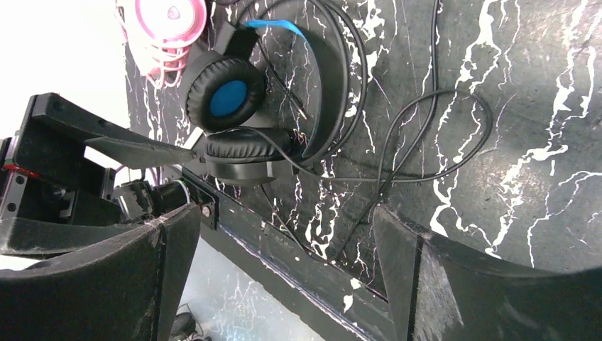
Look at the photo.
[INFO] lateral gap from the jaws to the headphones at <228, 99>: Left 7.6cm
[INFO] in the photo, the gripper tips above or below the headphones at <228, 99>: Below
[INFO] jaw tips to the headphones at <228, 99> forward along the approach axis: 21.9cm
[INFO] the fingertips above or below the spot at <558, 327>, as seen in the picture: Above
